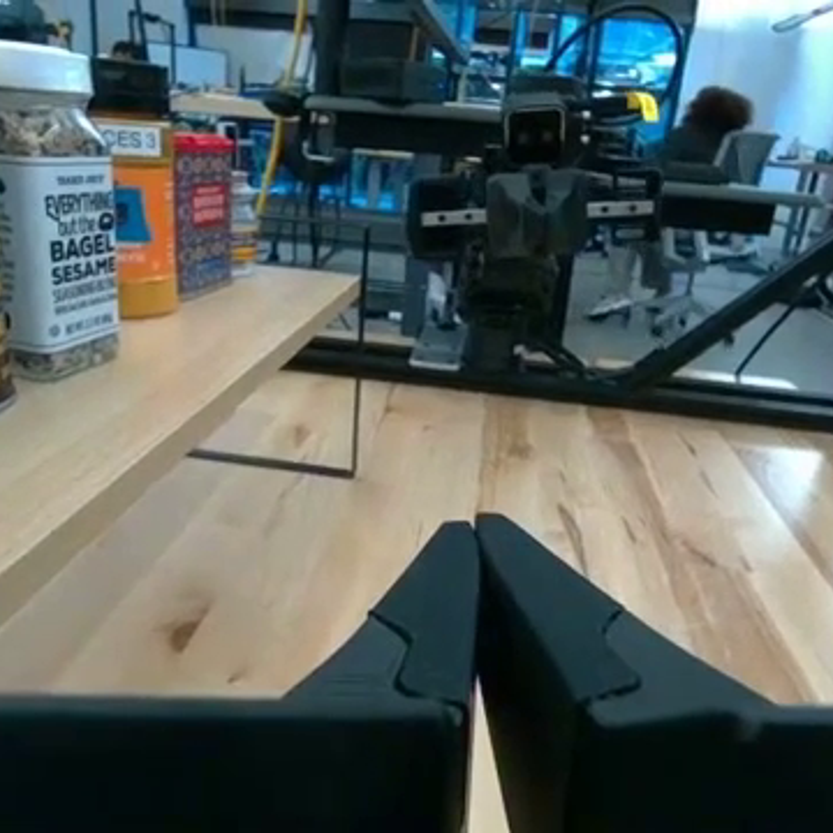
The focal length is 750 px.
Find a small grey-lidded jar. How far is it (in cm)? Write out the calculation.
Pixel: (42, 137)
Opposite edges: (33, 44), (75, 370)
Size in pixels = sqrt((75 - 33)^2 + (370 - 44)^2) = 329 px
Real size: about 10.5 cm
Depth = focal length * real size / size in pixels = 750 * 10.5 / 329 = 23.9 cm
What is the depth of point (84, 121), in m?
0.253
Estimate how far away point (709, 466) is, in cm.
62.9
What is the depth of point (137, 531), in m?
0.456
